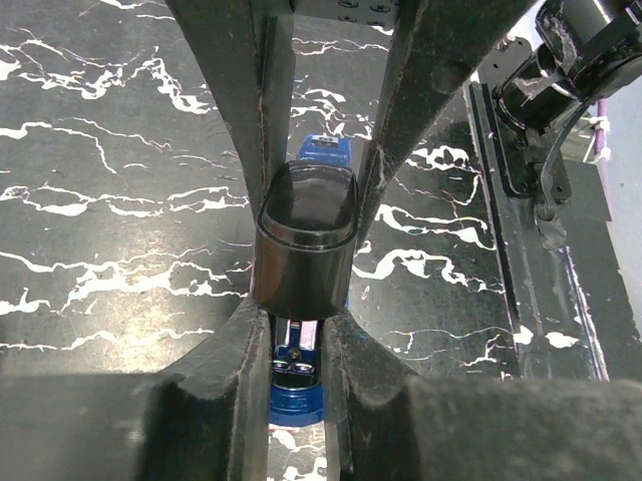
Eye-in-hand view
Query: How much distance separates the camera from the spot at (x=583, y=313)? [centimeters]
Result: 37.8 centimeters
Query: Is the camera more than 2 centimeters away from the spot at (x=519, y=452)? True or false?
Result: True
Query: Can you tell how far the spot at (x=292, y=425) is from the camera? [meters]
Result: 0.129 meters
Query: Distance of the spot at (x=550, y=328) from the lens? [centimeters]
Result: 36.8 centimeters
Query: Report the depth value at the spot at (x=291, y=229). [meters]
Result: 0.105 meters
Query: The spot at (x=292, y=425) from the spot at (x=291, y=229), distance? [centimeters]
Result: 6.3 centimeters
